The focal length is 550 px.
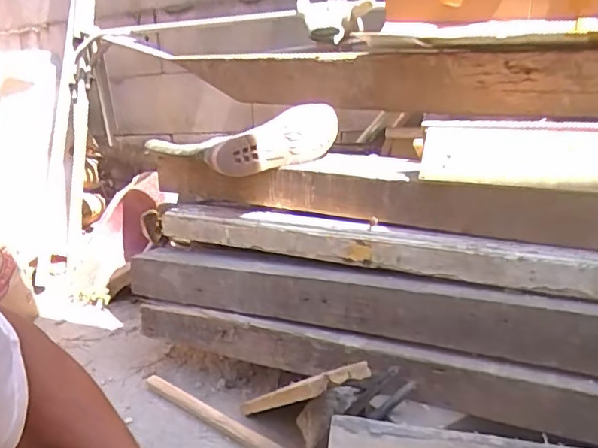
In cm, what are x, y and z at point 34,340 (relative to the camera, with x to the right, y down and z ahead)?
(-21.2, 9.3, 43.1)

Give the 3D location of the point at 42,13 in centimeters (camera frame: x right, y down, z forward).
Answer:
(-76.7, -62.8, 160.9)

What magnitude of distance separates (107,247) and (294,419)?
3.169 ft

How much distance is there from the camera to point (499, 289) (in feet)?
2.67

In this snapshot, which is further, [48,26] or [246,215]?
[48,26]

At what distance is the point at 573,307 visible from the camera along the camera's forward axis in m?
0.76

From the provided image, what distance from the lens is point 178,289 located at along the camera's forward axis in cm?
101.3

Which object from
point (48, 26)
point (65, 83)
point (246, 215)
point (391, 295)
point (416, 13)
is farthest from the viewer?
point (48, 26)

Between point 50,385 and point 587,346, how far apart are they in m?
0.66

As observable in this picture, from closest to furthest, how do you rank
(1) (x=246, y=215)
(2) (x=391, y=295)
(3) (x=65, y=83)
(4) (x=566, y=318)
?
(4) (x=566, y=318), (2) (x=391, y=295), (1) (x=246, y=215), (3) (x=65, y=83)

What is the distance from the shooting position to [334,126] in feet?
3.40

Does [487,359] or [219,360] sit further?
[219,360]

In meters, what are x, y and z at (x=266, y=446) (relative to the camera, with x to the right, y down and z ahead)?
(-0.051, 0.352, 0.868)

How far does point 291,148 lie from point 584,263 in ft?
1.59

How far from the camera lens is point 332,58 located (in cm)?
121.2

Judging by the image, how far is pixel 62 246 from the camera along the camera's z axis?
1474 mm

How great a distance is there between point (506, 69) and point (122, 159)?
4.048 ft

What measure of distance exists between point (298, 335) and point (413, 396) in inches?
7.91

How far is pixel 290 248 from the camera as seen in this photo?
3.159ft

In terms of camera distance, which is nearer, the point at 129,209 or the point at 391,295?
the point at 391,295

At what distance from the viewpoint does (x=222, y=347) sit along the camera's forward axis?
98.4 cm

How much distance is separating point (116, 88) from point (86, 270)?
1.862 ft

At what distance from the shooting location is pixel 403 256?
881 mm
